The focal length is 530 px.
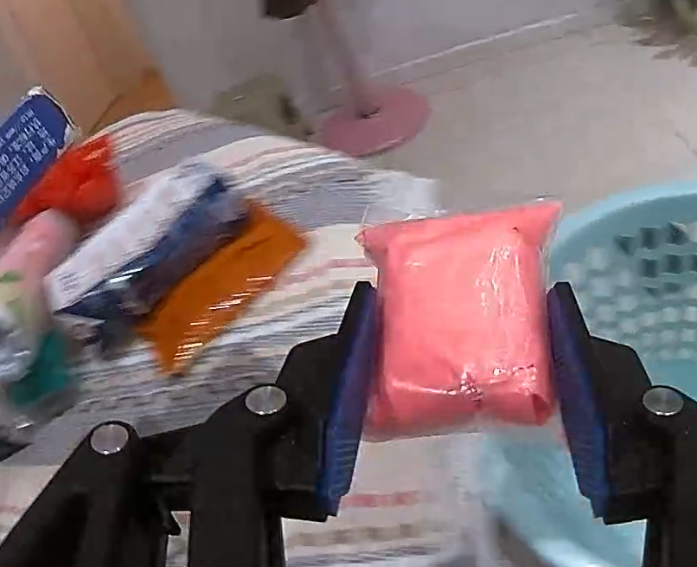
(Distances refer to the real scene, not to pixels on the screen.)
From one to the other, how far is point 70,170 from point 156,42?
164.7 cm

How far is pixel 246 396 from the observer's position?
84 millimetres

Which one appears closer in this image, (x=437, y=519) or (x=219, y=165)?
(x=437, y=519)

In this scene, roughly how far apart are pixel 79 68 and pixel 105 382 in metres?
3.191

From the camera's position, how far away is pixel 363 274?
26.5cm

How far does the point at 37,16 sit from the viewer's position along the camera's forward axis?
2.340 metres

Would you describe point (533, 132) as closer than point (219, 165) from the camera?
No

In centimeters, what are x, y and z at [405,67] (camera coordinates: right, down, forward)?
(18.7, -76.0, 177.5)

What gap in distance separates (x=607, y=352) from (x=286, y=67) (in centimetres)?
189.3

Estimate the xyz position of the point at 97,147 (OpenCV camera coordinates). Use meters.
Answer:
(-0.199, -0.092, 0.373)

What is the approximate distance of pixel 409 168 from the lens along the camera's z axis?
1.504m

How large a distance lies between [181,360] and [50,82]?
2.763m

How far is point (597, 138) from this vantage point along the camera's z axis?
127.4 centimetres

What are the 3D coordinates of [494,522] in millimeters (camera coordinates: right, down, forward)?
(57, 108, 214)

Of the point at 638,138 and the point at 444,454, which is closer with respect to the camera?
the point at 444,454

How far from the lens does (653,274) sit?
352 millimetres

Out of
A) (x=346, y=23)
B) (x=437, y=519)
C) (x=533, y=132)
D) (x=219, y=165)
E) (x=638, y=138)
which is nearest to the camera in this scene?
(x=437, y=519)

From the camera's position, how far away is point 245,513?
6.4cm

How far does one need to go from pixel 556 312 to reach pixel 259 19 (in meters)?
1.830

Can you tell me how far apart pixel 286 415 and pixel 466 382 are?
38 mm

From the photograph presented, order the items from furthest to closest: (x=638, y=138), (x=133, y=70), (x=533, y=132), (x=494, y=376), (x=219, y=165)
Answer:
(x=133, y=70), (x=533, y=132), (x=638, y=138), (x=219, y=165), (x=494, y=376)

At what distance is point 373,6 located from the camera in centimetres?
161.6

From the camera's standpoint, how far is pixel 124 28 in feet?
9.734
